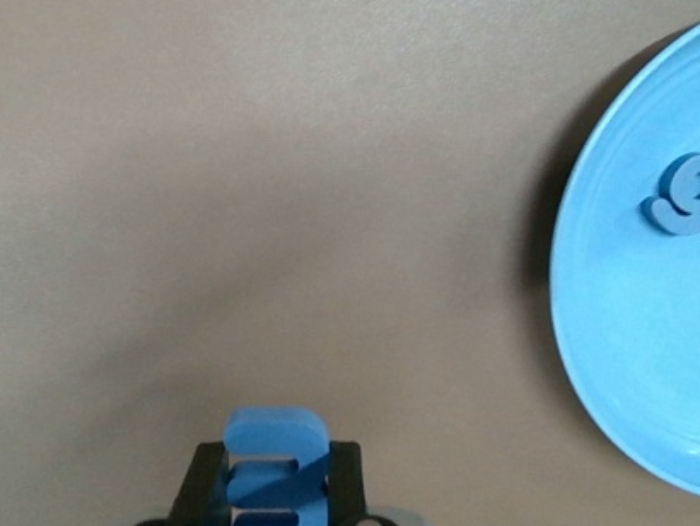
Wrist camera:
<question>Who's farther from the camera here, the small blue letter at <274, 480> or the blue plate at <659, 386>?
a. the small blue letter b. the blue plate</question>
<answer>b</answer>
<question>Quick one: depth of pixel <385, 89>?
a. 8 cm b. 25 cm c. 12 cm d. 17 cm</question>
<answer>b</answer>
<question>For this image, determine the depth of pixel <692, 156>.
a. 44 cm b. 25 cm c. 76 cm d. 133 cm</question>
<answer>b</answer>
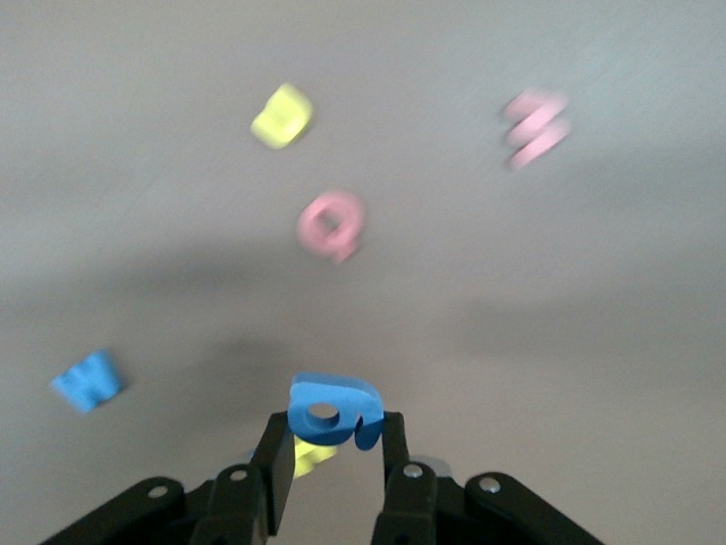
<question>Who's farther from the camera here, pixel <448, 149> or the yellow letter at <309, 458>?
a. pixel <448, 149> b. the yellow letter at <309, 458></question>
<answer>b</answer>
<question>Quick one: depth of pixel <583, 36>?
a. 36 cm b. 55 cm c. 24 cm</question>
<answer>c</answer>
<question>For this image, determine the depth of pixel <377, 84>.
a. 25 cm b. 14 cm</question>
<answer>a</answer>
